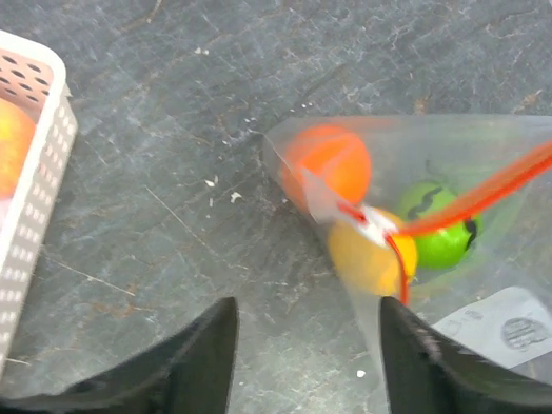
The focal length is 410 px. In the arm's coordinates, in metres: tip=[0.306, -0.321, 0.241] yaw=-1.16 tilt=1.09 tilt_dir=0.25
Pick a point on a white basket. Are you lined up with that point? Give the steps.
White basket: at (22, 69)
Where the gripper would land if lowered straight down: (232, 319)
Gap right in the image ≈ -0.156 m
Gap up in the image ≈ 0.166 m
Image right, in the arm's axes = (cos(yaw), sin(yaw)) = (cos(-1.16), sin(-1.16)) = (0.399, -0.917)
Image up, in the arm's axes = (-sin(yaw), cos(yaw)) = (0.917, 0.399)
Move = gap right × image right + gap up × image up = -0.156 × (0.399, -0.917) + 0.166 × (0.917, 0.399) = (0.090, 0.209) m
Target = tip + move = (0.306, -0.321) + (0.090, 0.209) = (0.396, -0.112) m
Length of the move = √(0.090² + 0.209²) = 0.228 m
Lined up (within 0.02 m)? 0.228 ≥ 0.02, so no
